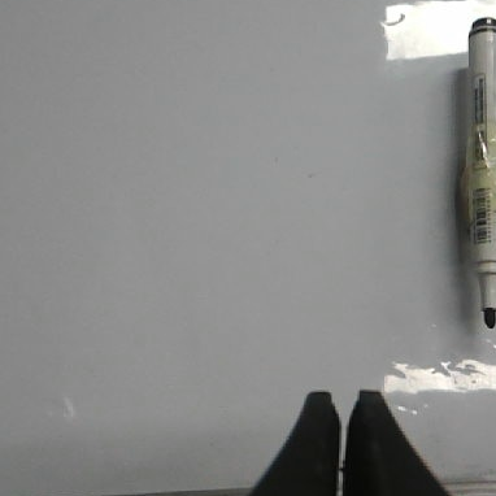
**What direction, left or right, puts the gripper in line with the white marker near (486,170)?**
right

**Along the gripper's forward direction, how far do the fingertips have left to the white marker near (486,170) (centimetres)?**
16.5

